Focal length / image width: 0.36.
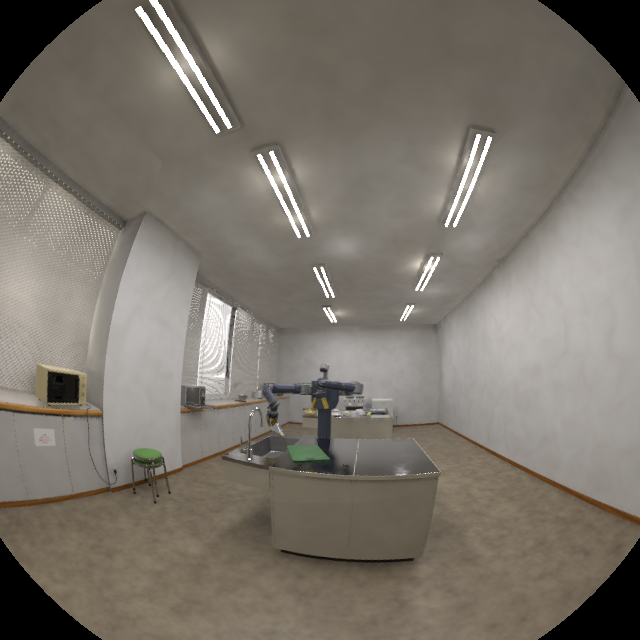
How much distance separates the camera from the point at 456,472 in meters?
2.33

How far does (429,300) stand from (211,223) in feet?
13.98

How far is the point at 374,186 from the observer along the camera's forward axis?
180.5cm

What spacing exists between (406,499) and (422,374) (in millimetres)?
5712

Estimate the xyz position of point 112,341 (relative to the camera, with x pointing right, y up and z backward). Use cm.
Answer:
(-197.2, -20.4, -159.2)

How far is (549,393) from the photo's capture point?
5.317 ft

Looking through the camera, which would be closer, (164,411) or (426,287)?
(164,411)

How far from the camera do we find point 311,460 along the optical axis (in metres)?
1.39

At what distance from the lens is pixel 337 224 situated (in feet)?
7.85

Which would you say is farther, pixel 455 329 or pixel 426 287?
pixel 455 329

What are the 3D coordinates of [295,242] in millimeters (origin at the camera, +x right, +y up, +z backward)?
(-302, 956, -2760)

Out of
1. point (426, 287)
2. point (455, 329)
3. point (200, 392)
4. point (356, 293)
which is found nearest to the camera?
point (200, 392)

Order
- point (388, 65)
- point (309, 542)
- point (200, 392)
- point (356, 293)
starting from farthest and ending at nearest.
point (356, 293) > point (200, 392) > point (309, 542) > point (388, 65)

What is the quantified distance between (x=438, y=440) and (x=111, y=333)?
5691 mm

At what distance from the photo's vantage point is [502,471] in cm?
193.9

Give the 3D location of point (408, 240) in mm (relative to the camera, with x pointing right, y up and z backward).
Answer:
(1076, 966, -2585)

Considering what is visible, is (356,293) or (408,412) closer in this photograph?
(356,293)

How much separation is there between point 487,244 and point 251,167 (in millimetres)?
2888

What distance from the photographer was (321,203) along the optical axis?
207.1 cm

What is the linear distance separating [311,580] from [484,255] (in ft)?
12.98

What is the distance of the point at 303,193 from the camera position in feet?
6.36

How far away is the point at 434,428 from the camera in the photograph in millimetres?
5236

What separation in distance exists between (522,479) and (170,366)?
450.0 centimetres
